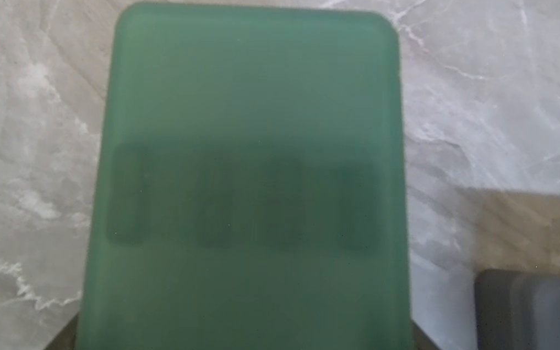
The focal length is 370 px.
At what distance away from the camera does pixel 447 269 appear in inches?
5.67

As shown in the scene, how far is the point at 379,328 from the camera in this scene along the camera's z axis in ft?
0.272

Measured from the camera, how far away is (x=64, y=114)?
0.411 ft

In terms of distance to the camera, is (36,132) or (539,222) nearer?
(36,132)

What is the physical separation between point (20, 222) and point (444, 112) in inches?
6.29

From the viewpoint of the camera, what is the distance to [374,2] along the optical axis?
15.1 centimetres

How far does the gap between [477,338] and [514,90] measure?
88 millimetres

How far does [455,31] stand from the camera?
0.156m

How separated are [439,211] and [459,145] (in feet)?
0.084

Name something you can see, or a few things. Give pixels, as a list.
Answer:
- green pencil case [251, 201]

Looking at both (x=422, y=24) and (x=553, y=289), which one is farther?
(x=422, y=24)

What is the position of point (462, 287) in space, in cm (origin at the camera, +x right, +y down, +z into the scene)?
(6.2, 3.5, 14.4)

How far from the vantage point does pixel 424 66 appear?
0.498 feet

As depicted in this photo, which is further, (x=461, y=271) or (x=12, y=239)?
(x=461, y=271)

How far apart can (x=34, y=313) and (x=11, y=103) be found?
0.226 feet

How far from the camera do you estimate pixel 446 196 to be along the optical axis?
0.482 ft

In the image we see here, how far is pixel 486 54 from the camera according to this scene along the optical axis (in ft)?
0.515

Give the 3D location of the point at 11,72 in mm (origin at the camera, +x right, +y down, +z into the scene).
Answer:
(-101, -36, 123)
